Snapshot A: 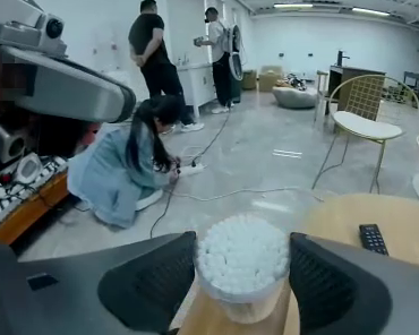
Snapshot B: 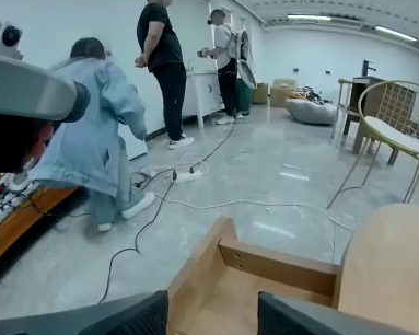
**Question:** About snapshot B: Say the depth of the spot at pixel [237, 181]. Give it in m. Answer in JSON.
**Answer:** {"estimate_m": 1.11}

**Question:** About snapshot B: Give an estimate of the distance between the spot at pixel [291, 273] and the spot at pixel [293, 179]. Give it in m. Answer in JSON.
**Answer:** {"estimate_m": 1.02}

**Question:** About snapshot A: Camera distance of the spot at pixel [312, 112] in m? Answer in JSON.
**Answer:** {"estimate_m": 2.24}

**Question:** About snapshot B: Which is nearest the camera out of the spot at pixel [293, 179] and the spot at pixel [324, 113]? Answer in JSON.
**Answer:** {"estimate": "spot at pixel [293, 179]"}

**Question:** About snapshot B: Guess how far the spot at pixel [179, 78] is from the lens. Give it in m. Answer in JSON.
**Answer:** {"estimate_m": 1.54}

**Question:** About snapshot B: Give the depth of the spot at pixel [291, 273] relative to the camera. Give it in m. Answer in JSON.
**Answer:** {"estimate_m": 0.17}

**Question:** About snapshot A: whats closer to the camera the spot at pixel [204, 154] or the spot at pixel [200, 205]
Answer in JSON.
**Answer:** {"estimate": "spot at pixel [200, 205]"}

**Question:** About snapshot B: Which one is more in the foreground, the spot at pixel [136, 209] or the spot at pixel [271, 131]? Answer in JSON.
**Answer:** {"estimate": "spot at pixel [136, 209]"}

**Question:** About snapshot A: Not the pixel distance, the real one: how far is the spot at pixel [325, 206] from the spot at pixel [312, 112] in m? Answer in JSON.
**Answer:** {"estimate_m": 2.48}

